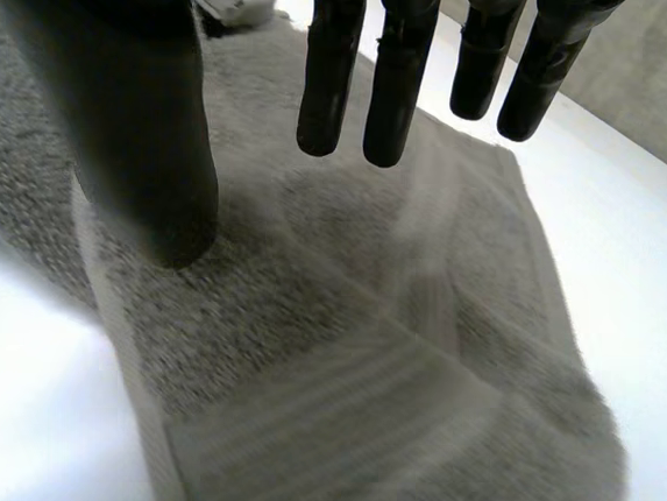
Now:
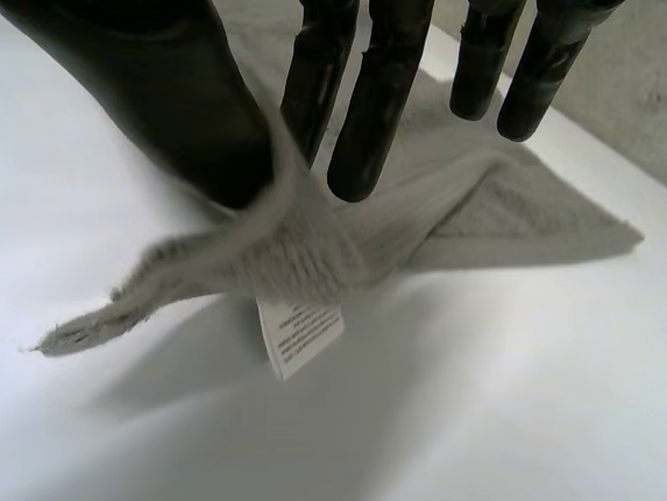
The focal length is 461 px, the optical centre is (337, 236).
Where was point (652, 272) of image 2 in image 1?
out of view
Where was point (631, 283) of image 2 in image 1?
out of view
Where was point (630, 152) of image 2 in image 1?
out of view
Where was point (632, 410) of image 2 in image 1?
out of view
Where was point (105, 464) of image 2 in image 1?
out of view
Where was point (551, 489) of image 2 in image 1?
out of view
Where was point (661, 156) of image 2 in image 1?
out of view
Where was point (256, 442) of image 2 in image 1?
out of view
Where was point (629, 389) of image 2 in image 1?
out of view
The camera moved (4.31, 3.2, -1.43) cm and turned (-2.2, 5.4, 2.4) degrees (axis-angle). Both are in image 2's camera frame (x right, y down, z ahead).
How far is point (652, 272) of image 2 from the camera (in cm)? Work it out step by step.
In image 1: out of view, so can't triangulate
Estimated depth ≈ 43.0 cm
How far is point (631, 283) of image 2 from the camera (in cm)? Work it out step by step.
In image 1: out of view, so can't triangulate
Estimated depth ≈ 40.7 cm
